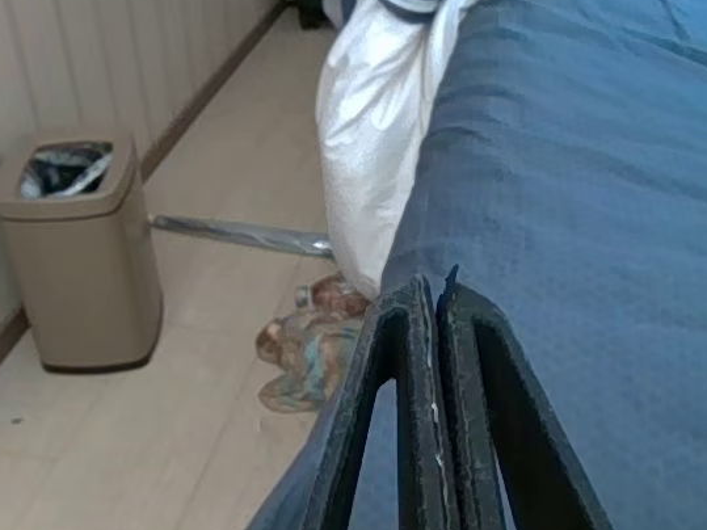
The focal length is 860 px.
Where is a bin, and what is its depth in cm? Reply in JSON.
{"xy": [79, 239], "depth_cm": 96.8}
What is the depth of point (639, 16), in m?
0.685
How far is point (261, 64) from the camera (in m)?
1.739
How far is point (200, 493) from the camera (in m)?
0.921
